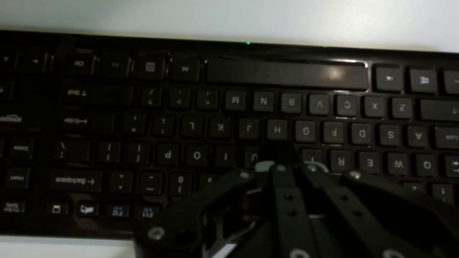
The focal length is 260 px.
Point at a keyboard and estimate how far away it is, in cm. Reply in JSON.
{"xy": [136, 115], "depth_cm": 17.4}
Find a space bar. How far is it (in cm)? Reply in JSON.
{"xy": [324, 76], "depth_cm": 17.9}
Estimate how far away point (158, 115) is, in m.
0.174
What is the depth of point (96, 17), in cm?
20.0
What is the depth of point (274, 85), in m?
0.178
